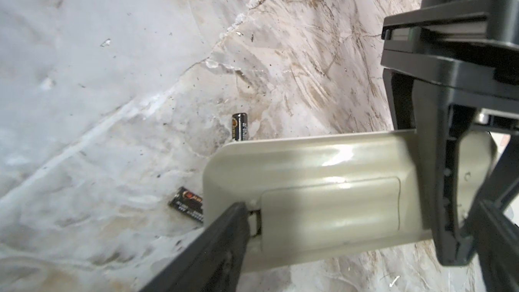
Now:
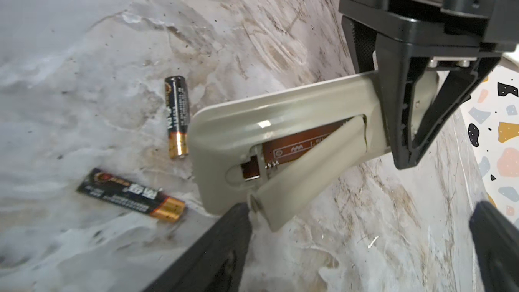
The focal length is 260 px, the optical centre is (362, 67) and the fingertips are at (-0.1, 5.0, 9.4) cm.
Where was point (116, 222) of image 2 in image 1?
[191, 234]
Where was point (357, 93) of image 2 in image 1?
[388, 151]
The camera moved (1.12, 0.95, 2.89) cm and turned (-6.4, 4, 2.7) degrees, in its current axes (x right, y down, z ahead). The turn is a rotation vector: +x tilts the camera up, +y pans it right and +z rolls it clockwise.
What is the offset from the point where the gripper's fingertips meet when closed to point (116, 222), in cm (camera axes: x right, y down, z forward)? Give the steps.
In image 1: (191, 234)
Lens distortion: small
Without the rotation = (191, 234) rotated by (6.4, -4, -2.7) degrees = (184, 210)
Shift in x = 184 − 116 = 68 px
Pixels from centre = 184 − 362 = -178 px
Depth = (focal length × move right − pixels from centre × move ahead) ÷ shift = (260 × 1.12 − (-178) × 2.89) ÷ 68 = (291.2 − (-514.42)) ÷ 68 = 805.62 ÷ 68 = 11.8 cm
Right of the camera ≈ -11.2 cm
Down from the camera ≈ 6.6 cm
From the fingertips = (right, down, depth) − fingertips = (-11.2, 6.6, 11.8) − (-0.1, 5.0, 9.4) = (-11.1, 1.6, 2.4) cm
Would closing now pinch that exact spot? no
